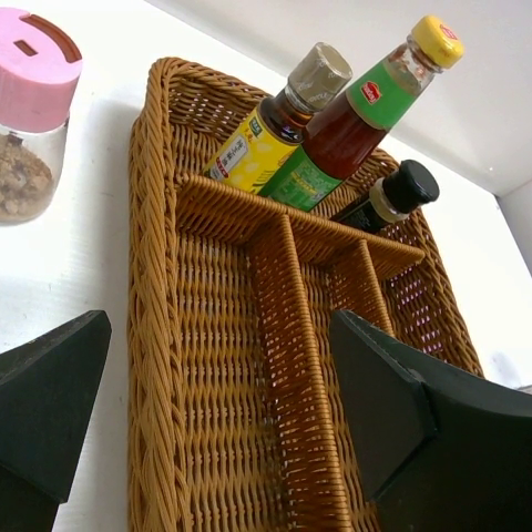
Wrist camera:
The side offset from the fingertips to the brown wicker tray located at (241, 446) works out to 1.1cm right.
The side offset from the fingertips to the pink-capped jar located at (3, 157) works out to 11.3cm left.
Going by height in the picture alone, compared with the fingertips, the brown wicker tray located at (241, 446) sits lower.
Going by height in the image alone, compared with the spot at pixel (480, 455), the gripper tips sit higher.
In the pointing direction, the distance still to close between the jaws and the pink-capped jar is 10.4cm.
